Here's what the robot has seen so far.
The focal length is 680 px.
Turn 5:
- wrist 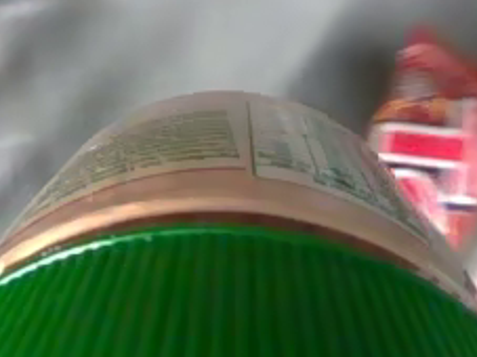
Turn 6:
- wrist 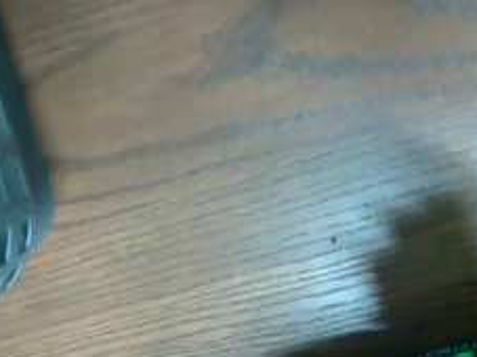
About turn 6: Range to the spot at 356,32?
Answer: Somewhere near 34.4 cm.
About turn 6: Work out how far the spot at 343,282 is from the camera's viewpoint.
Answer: The spot at 343,282 sits about 36.5 cm away.
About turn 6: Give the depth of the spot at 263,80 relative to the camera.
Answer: That's 35.8 cm.
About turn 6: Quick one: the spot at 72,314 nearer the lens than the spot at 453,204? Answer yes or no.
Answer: no
